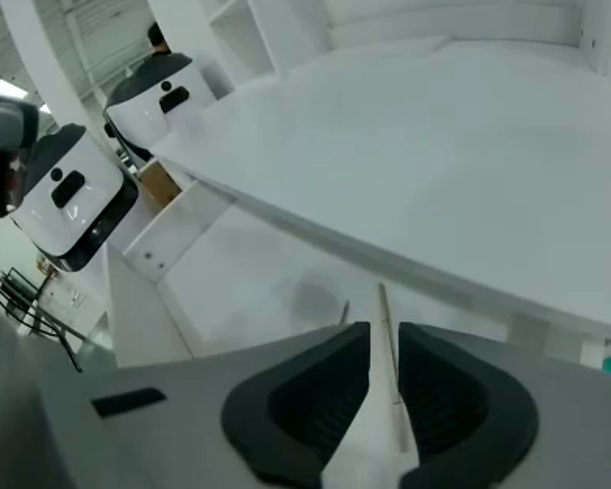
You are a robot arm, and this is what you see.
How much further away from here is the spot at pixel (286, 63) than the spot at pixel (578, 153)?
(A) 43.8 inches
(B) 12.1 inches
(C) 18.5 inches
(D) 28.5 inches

(C) 18.5 inches

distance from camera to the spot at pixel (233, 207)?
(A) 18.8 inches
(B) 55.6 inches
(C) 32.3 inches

(A) 18.8 inches

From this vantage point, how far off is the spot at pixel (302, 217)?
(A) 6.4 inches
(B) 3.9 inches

(A) 6.4 inches

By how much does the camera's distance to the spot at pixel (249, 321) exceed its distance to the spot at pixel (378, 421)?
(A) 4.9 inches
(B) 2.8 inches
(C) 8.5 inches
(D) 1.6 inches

(A) 4.9 inches

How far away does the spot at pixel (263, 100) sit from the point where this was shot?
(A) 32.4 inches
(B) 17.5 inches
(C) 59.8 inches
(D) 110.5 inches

(B) 17.5 inches

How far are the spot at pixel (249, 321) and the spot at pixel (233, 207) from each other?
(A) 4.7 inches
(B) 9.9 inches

(B) 9.9 inches

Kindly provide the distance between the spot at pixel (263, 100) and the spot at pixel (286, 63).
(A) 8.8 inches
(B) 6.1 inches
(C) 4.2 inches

(A) 8.8 inches

